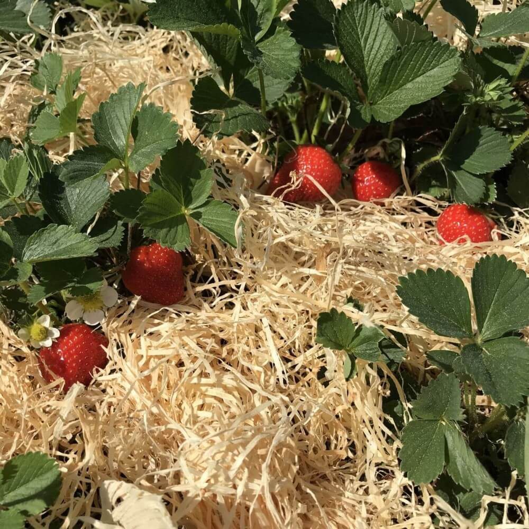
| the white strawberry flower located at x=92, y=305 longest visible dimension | 1.1 in |
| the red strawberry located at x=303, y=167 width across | 1.3 in |
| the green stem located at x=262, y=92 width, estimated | 0.1 in |
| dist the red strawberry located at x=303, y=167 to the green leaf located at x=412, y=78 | 3.0 in |
